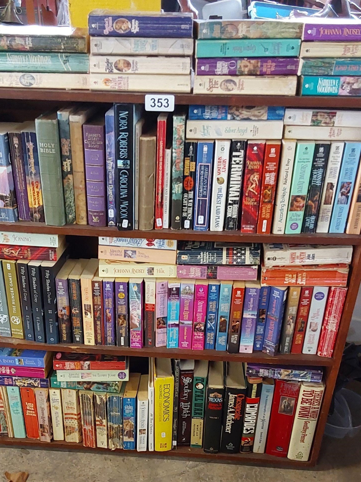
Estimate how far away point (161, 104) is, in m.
1.121
